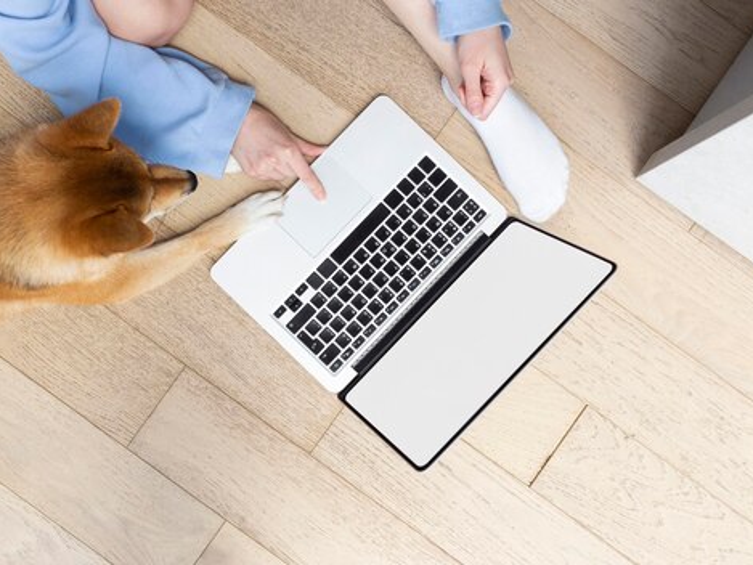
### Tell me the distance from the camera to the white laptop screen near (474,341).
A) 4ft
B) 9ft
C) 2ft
A) 4ft

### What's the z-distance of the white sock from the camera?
4ft

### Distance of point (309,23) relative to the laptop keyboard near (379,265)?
1ft

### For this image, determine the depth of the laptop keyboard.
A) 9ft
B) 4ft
B) 4ft

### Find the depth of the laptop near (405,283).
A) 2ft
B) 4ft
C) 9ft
B) 4ft

